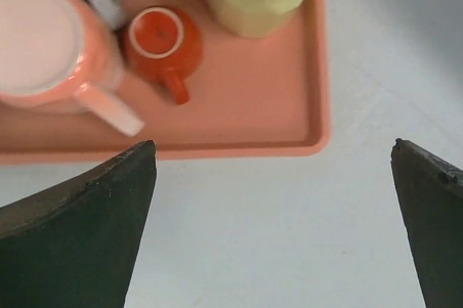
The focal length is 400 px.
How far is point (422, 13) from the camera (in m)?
0.402
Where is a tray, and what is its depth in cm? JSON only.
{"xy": [258, 104], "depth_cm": 35.9}
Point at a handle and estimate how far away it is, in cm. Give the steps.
Location: (96, 99)
Edge pixels: (103, 118), (117, 98)
Apparent size = √((117 − 103)² + (118 − 98)²) = 24 px
Actual size ≈ 1.7 cm
Depth = focal length × actual size / apparent size = 400 × 1.7 / 24 = 28.3 cm
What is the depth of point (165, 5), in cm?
35.1
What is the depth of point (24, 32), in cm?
25.0
